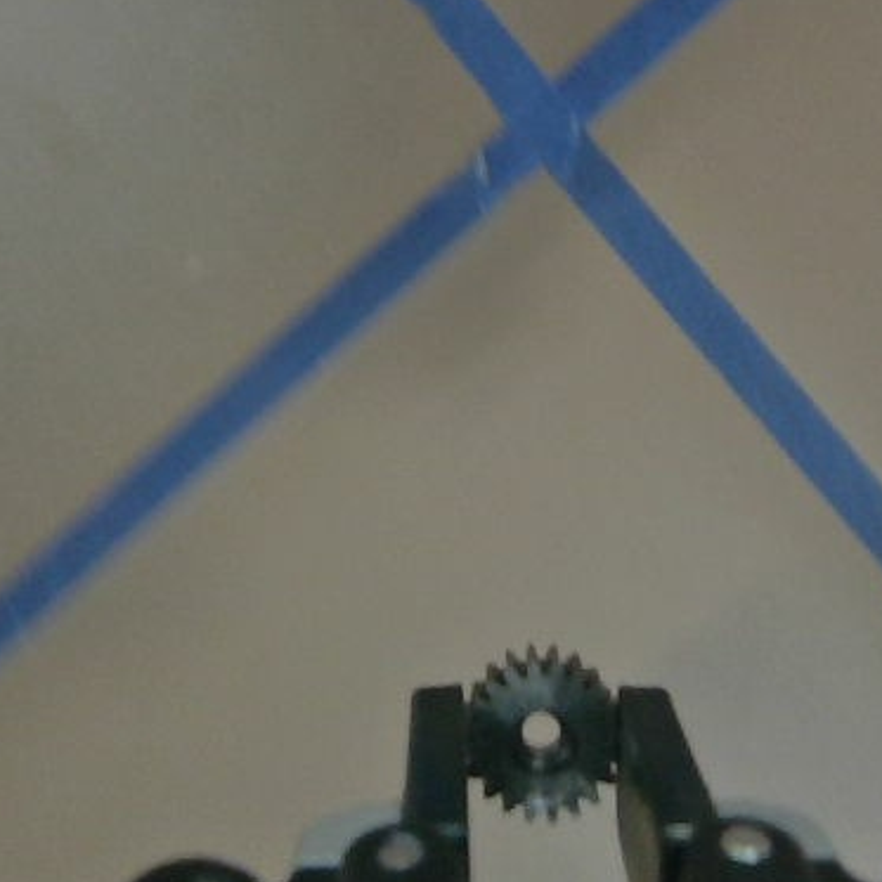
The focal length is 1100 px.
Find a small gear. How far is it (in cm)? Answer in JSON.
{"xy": [540, 708], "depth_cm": 14.7}
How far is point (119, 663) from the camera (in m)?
0.22
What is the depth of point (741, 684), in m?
0.22
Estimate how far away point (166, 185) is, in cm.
20.8
